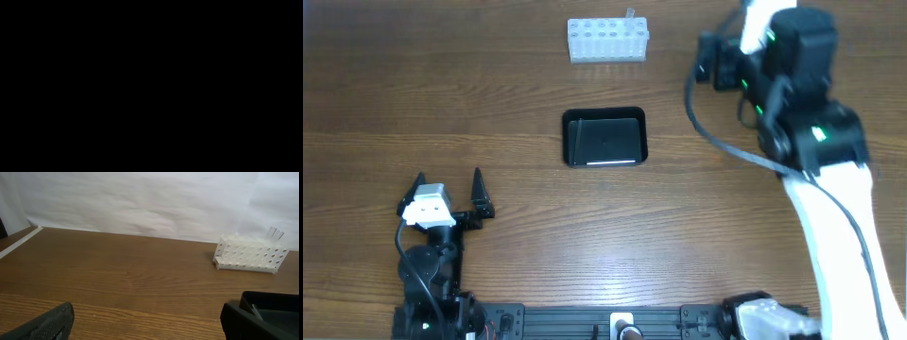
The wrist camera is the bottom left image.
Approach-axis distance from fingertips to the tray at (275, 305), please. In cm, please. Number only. 18.9
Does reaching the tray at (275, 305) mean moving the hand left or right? right
